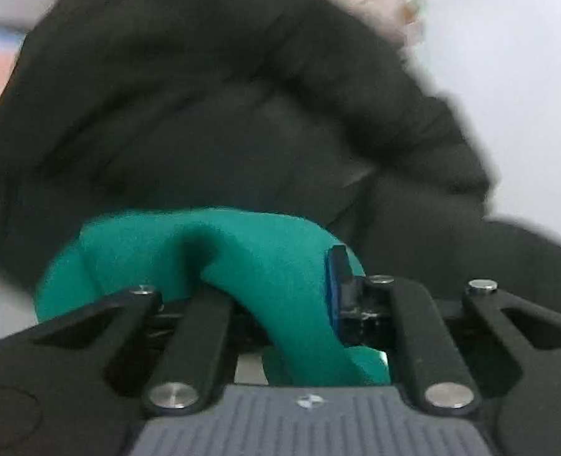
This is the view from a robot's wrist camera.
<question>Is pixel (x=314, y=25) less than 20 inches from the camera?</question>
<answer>yes</answer>
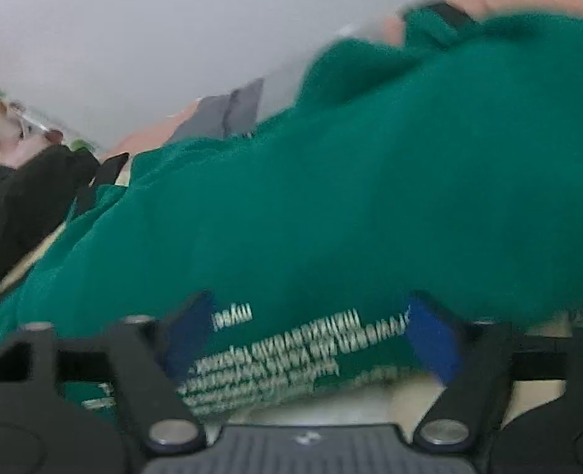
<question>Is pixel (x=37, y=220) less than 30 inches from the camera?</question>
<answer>yes</answer>
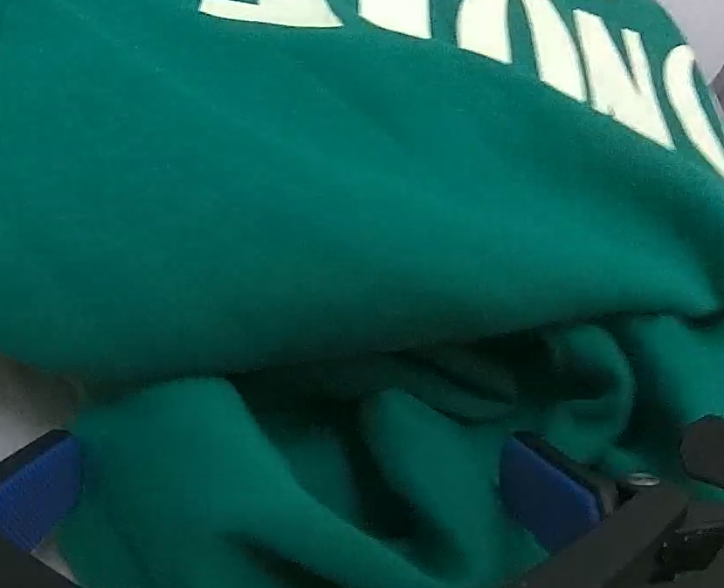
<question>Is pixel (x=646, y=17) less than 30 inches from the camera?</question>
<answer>yes</answer>
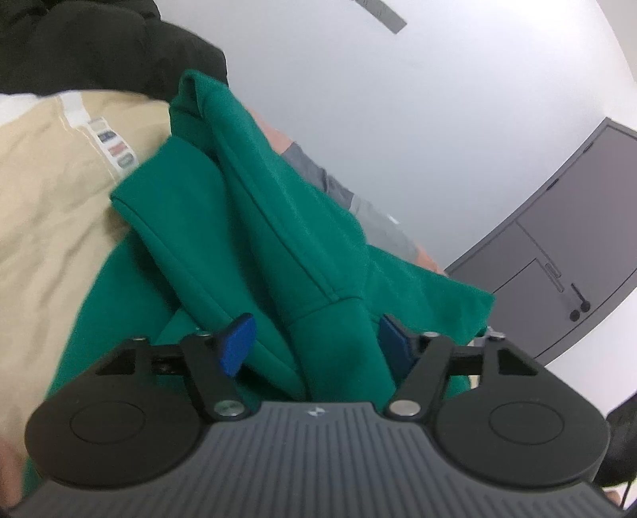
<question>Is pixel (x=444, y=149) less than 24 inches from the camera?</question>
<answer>no</answer>
